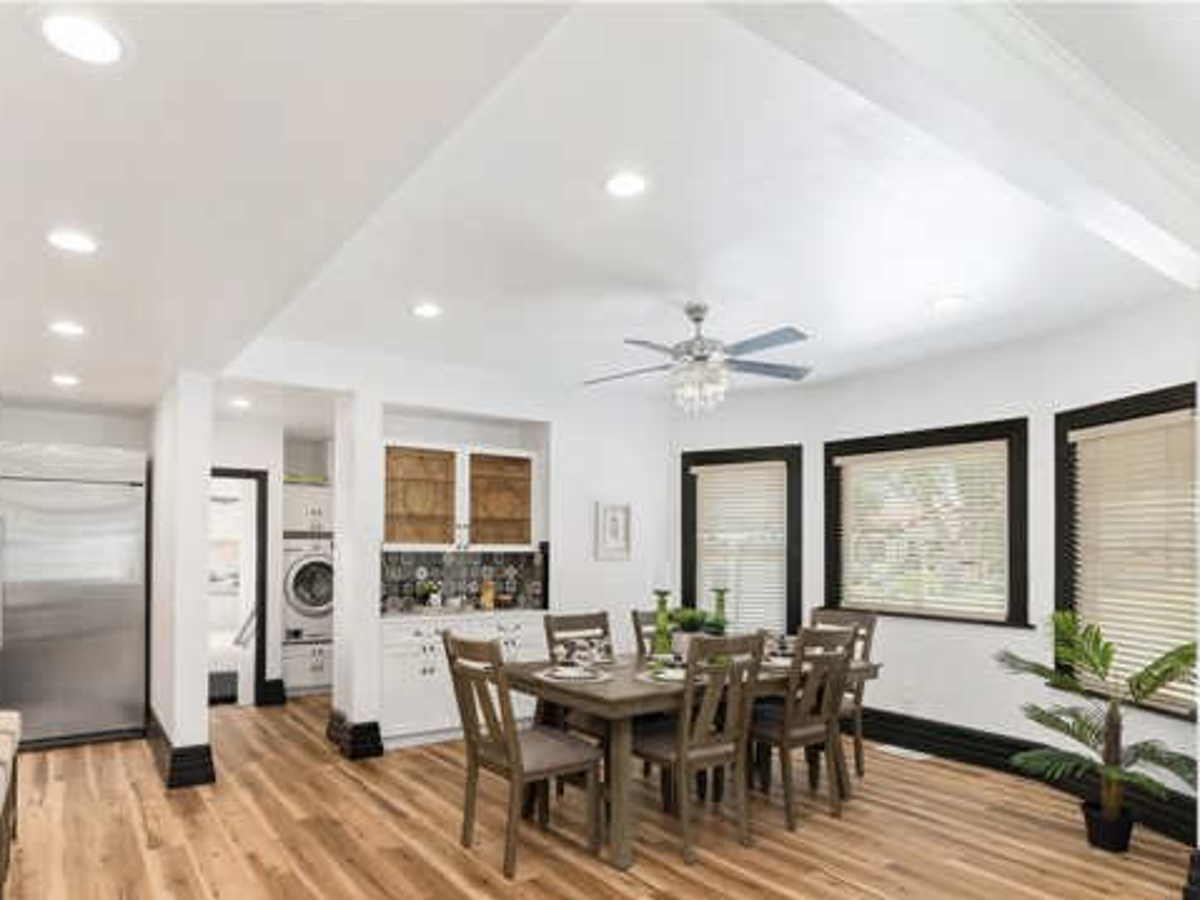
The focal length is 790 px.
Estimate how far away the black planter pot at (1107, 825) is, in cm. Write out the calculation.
Edge pixels: (1083, 823), (1134, 823)
Actual size ≈ 22.0 cm
Size in pixels = 1134 - 1083 = 51 px
Distance = focal length * actual size / size in pixels = 790 * 22.0 / 51 = 340.8 cm
